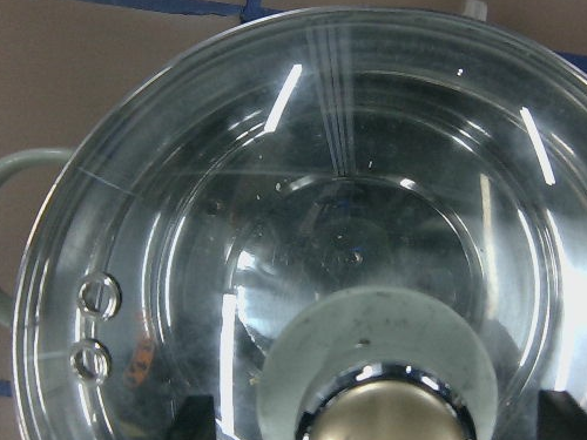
Please give the three-axis offset from the jaws to the lid @ 263,223. Tell me briefly.
The fingertips need to go 1.8 inches left, 1.5 inches up and 4.4 inches forward.

